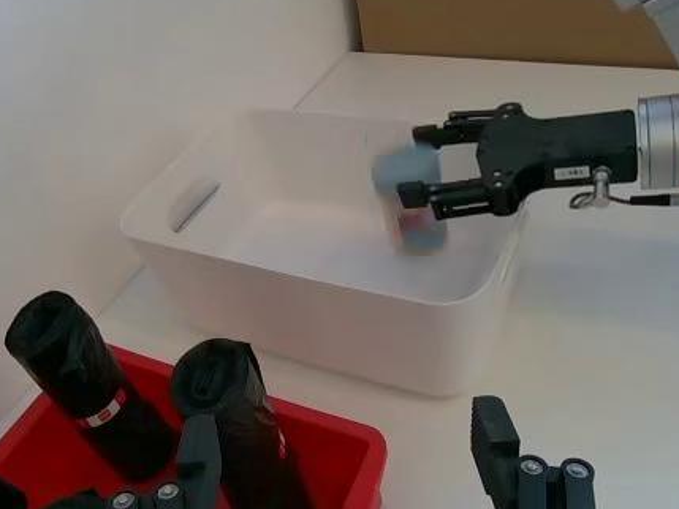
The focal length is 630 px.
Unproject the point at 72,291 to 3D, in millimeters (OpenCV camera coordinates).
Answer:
(-240, 33, 554)

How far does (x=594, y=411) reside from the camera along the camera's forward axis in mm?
437

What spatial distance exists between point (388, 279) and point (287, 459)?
9.13 inches

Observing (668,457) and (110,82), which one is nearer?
(668,457)

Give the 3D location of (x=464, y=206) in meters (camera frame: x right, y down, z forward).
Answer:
(0.082, -0.032, 0.411)

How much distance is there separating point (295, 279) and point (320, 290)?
19 millimetres

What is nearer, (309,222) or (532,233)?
(532,233)

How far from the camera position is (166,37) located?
0.591 metres

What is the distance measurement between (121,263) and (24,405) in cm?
15.2

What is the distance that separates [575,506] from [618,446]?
30.1 centimetres

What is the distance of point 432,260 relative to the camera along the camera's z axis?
0.562 meters

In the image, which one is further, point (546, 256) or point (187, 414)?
point (546, 256)

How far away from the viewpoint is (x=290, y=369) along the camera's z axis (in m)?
0.502

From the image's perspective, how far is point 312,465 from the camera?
1.348 feet

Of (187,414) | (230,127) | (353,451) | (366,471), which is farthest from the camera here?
(230,127)

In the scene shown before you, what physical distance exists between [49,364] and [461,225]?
0.367m

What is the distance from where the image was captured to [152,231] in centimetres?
52.4

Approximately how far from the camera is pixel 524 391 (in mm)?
458

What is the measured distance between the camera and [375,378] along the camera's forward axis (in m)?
0.470

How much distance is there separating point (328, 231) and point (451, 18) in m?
0.384

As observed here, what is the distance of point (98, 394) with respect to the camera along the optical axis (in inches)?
14.76

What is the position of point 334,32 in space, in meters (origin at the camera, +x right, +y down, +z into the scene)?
(-0.007, -0.319, 0.880)

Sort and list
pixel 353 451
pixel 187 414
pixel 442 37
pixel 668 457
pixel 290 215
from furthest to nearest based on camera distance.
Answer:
pixel 442 37, pixel 290 215, pixel 668 457, pixel 353 451, pixel 187 414
